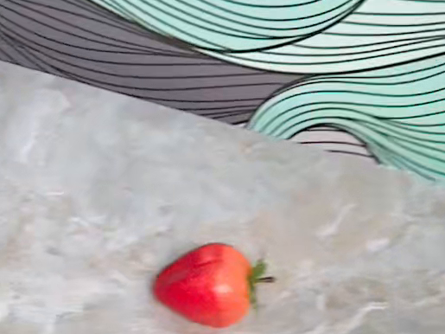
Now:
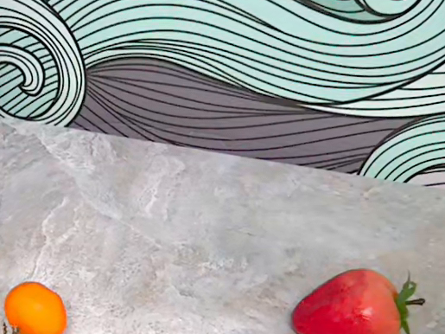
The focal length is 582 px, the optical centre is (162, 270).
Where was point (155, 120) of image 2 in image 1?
[44, 46]
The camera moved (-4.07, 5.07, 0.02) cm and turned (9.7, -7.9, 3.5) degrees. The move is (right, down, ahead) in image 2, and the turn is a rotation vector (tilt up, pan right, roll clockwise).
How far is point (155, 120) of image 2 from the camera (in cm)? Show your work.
In image 1: (44, 46)
Lens distortion: small, but non-square pixels can throw off triangulation
Estimated depth ≈ 66.3 cm
